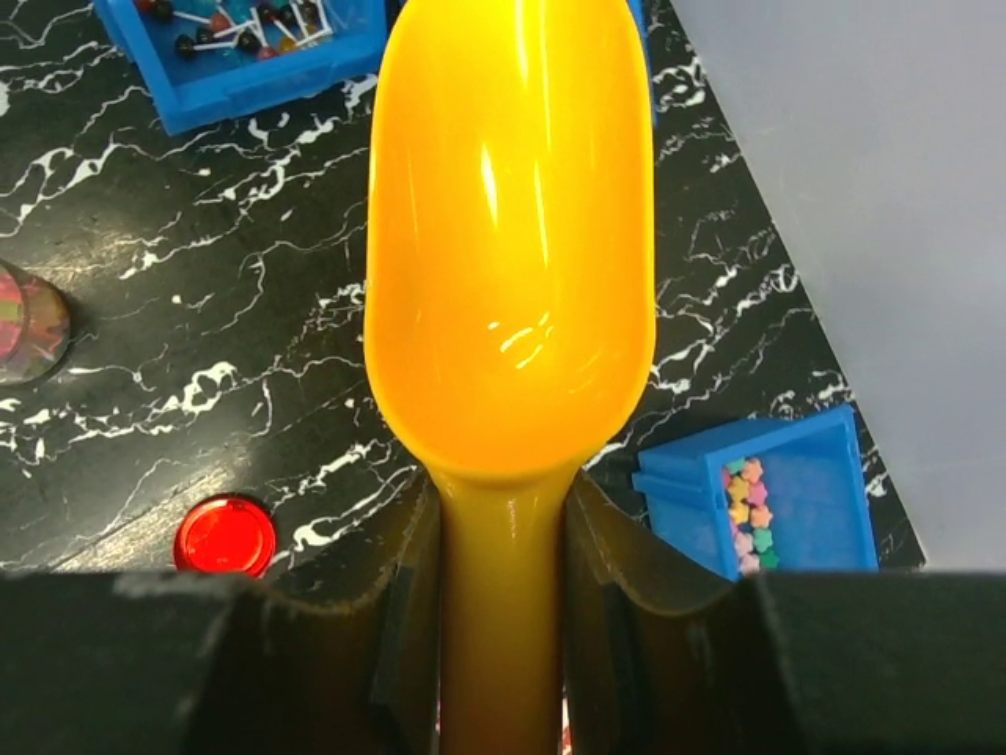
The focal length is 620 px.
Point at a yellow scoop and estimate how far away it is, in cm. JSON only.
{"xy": [508, 321], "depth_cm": 11.0}
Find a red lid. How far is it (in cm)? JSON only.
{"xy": [225, 535], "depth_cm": 42.2}
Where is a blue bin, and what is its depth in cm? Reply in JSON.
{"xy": [808, 455], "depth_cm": 54.0}
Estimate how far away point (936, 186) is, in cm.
47.1
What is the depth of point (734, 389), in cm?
59.3
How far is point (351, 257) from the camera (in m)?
0.460
